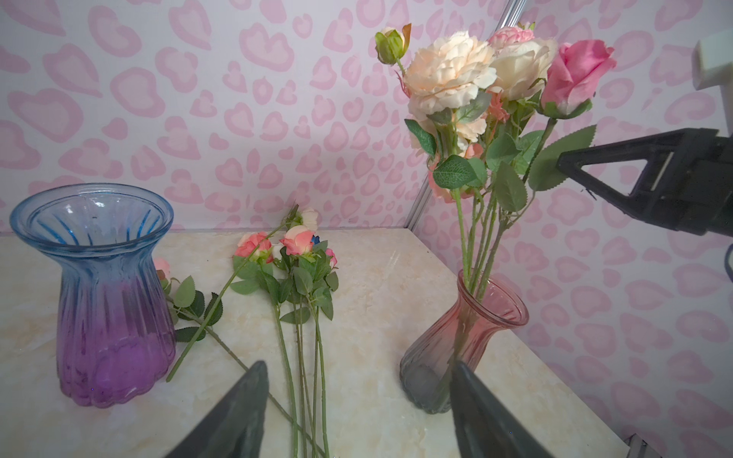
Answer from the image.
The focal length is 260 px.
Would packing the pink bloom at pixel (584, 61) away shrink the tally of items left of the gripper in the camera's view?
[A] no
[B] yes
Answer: A
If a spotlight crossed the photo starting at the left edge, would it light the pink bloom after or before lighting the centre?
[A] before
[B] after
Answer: B
